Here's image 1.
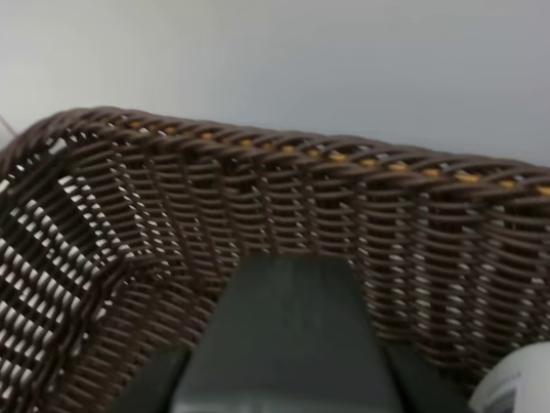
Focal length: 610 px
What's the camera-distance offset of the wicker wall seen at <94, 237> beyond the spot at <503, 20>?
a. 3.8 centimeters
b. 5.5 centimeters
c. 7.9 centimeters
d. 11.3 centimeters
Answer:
d
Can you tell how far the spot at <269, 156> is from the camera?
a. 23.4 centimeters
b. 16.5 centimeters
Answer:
a
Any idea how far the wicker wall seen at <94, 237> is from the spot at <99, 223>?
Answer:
0.8 centimeters
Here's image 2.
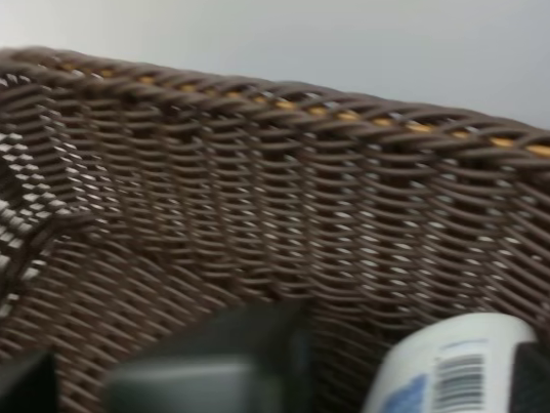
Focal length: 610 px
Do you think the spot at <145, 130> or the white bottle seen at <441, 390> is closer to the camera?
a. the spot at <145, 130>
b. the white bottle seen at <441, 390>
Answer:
b
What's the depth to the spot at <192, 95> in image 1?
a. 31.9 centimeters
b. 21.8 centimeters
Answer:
a
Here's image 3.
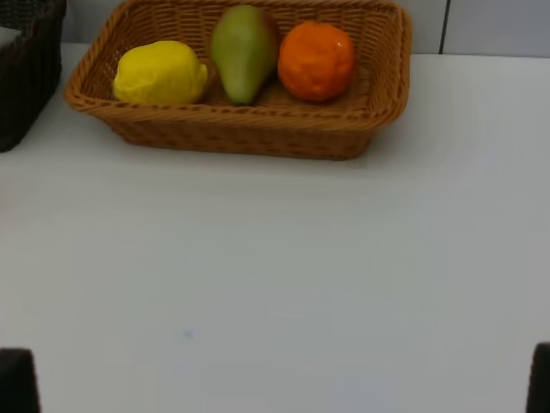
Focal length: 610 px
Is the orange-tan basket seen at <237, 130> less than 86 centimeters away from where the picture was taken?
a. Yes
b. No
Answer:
a
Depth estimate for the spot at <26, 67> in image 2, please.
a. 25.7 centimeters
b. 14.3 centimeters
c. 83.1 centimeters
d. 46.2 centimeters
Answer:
a
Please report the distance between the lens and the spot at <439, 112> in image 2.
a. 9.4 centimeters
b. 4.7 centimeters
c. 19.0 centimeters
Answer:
c
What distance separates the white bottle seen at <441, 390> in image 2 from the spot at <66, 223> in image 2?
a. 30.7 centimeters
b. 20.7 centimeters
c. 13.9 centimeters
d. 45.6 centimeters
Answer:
b
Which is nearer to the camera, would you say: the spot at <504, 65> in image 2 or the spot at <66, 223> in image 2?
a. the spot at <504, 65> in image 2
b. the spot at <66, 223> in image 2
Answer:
a
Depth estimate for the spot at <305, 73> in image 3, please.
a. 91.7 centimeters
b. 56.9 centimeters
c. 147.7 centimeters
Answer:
b
